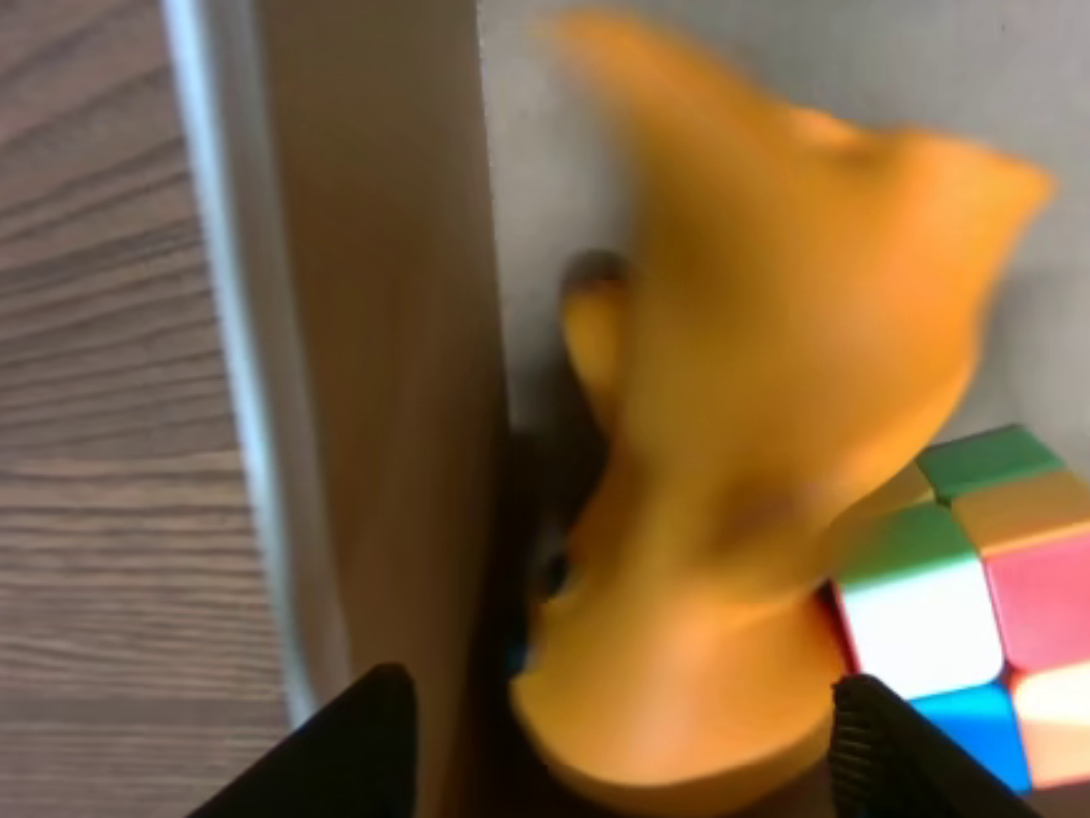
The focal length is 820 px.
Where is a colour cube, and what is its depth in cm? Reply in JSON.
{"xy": [990, 586], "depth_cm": 13.8}
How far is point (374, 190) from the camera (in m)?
0.116
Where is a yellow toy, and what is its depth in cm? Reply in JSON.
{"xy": [775, 349], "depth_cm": 11.8}
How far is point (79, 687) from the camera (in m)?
0.234
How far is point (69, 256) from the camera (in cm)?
19.6
